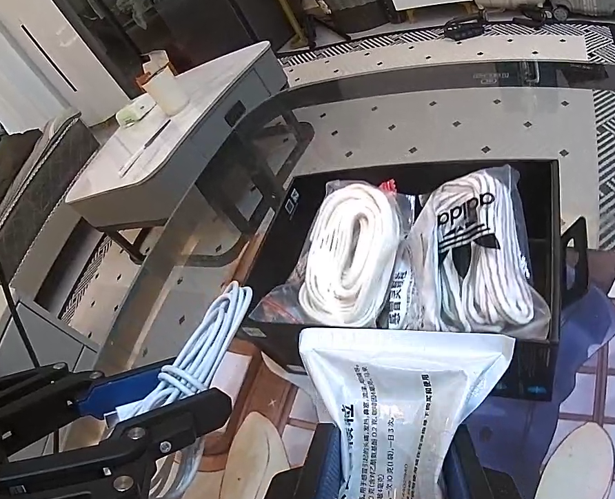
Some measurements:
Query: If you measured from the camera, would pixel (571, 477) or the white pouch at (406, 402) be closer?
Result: the white pouch at (406, 402)
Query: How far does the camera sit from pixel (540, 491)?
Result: approx. 16.5 cm
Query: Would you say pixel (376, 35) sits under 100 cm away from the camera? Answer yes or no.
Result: no
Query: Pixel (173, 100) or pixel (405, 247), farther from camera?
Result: pixel (173, 100)
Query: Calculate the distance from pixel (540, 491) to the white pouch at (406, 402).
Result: approx. 13.0 cm
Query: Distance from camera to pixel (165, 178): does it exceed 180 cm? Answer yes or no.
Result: no
